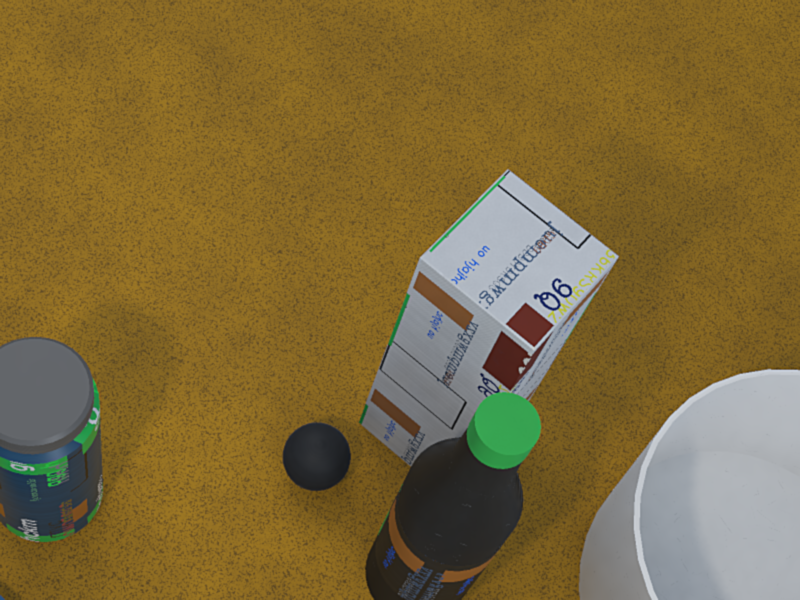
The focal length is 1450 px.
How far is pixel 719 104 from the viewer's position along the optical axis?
3.407 feet

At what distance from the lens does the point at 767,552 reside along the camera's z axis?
88.2cm

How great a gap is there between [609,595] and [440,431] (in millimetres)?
129

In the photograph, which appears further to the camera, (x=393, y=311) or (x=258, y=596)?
(x=393, y=311)

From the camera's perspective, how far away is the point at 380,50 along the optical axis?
1010 millimetres

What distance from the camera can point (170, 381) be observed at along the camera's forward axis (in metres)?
0.872

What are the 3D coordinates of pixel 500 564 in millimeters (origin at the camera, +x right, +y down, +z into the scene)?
(59, 156, 854)

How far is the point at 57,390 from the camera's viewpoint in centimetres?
70.0

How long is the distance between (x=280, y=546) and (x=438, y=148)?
11.78 inches

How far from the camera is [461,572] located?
0.740 meters

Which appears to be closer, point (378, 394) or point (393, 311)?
point (378, 394)

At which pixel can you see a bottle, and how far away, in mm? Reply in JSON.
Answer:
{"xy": [455, 506], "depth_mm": 688}

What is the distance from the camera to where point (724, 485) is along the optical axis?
35.33 inches

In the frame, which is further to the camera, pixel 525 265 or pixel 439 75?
pixel 439 75

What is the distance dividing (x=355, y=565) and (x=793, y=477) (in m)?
0.284

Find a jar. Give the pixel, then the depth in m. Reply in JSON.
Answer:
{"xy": [48, 440], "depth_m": 0.689}

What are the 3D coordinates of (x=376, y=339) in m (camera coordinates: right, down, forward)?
(-0.015, 0.025, 0.908)

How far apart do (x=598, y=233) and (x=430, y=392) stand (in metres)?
0.238

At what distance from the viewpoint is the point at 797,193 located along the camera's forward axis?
1.014 meters
